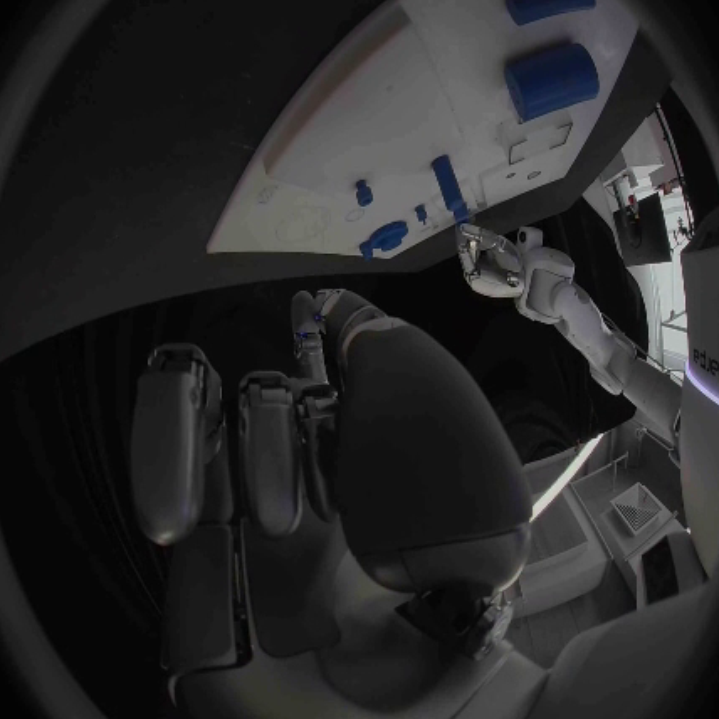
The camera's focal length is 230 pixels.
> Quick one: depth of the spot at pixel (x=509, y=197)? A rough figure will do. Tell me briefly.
Around 12 in.
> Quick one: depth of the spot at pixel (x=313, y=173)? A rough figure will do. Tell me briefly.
Around 5 in.
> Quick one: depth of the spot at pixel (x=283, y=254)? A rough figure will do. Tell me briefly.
Around 11 in.
